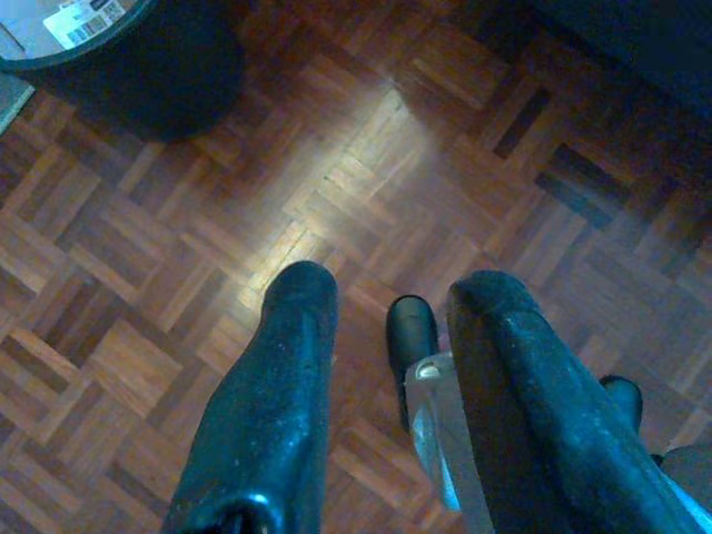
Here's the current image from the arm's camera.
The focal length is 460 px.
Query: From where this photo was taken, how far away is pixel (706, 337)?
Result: About 62.7 cm.
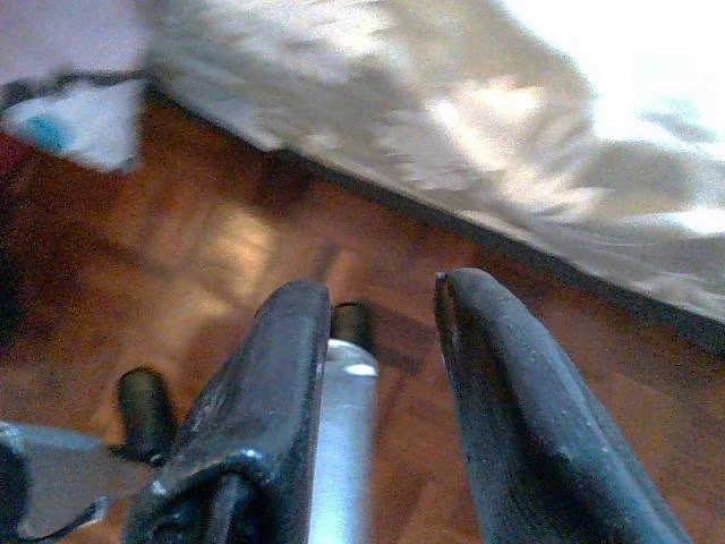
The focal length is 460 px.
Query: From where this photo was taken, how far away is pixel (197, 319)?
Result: About 67.9 cm.
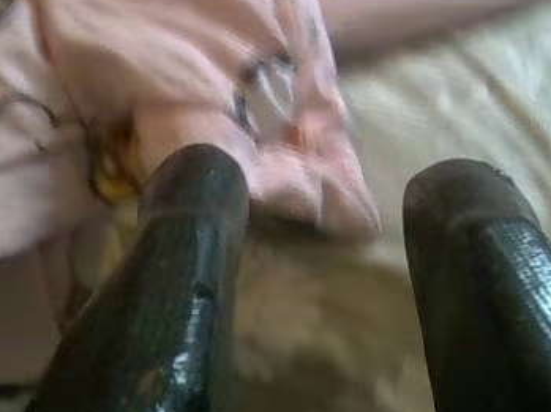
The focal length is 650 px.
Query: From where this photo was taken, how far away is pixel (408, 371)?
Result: About 35.9 cm.
